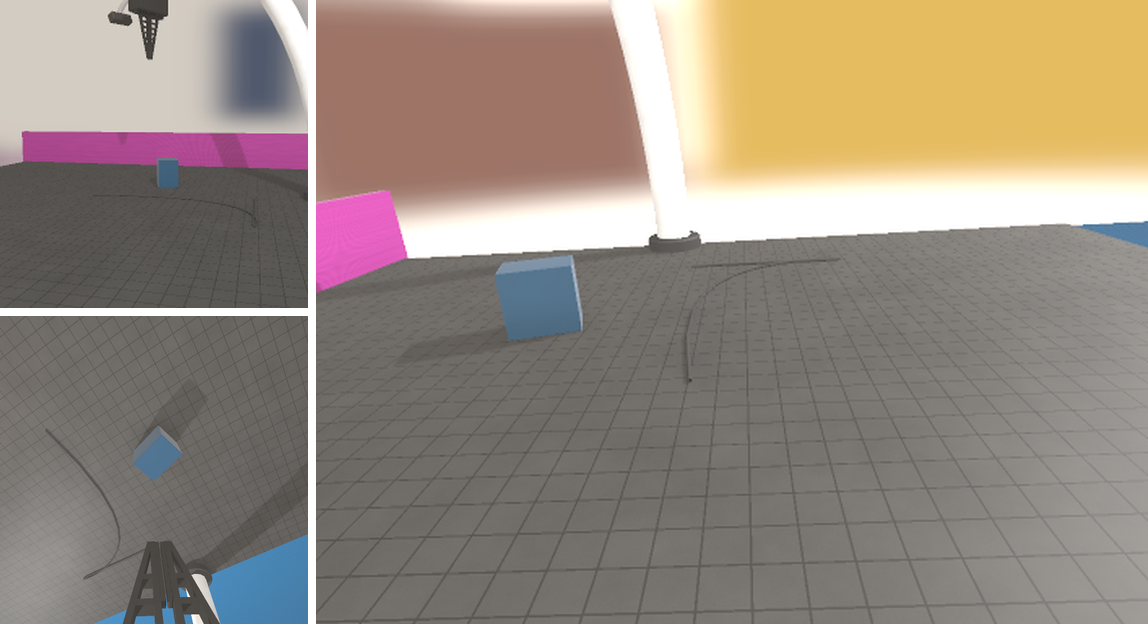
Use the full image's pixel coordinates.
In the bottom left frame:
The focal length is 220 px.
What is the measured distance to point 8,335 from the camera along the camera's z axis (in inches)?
14.00

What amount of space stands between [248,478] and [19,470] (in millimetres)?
487

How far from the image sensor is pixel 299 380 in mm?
417

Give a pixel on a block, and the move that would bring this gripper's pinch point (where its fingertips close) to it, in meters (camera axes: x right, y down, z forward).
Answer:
(156, 453), offset (0.000, -0.073, 0.249)

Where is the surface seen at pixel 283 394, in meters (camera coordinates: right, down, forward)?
(0.240, -0.140, 0.426)

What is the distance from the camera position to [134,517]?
0.518 m

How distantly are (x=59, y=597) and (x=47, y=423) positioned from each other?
0.491 metres

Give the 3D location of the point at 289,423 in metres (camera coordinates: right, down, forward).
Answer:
(0.264, -0.091, 0.450)

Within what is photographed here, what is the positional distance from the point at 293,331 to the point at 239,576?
6.434ft

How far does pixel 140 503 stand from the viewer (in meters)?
0.504

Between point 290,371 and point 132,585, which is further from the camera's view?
point 132,585

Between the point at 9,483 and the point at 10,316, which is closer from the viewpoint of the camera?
the point at 10,316

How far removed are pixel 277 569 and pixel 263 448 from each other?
185.5 centimetres

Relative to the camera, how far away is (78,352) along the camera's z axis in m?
0.373

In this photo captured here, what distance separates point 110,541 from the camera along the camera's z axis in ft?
1.778

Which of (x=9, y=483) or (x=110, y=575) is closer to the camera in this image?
(x=9, y=483)

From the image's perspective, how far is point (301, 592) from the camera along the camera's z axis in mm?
2038

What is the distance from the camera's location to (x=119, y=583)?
60.3 centimetres
